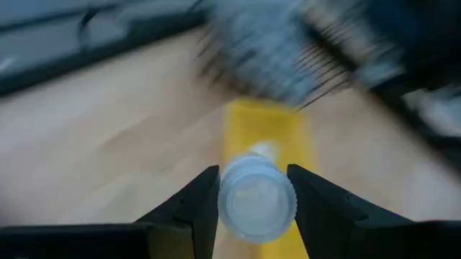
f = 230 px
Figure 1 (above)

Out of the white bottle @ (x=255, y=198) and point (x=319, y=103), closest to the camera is the white bottle @ (x=255, y=198).
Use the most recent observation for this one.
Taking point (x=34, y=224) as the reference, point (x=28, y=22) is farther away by 94 millimetres.
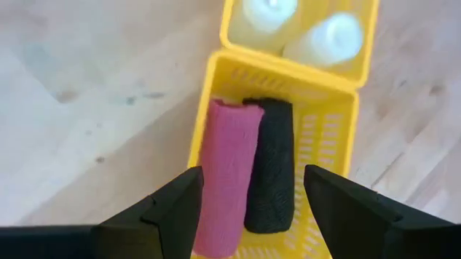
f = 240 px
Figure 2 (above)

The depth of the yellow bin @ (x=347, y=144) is 161 millimetres.
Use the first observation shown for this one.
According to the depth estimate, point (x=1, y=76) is 272 millimetres from the camera.
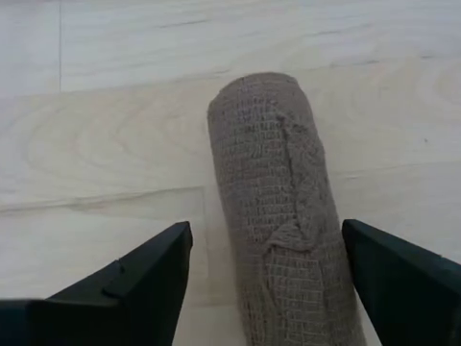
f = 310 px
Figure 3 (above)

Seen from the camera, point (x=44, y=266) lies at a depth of 125 millimetres.
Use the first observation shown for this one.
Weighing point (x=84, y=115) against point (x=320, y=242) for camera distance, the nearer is point (x=320, y=242).
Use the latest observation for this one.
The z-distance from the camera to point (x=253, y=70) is 138 millimetres.
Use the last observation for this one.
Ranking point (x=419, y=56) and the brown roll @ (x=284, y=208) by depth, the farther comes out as point (x=419, y=56).
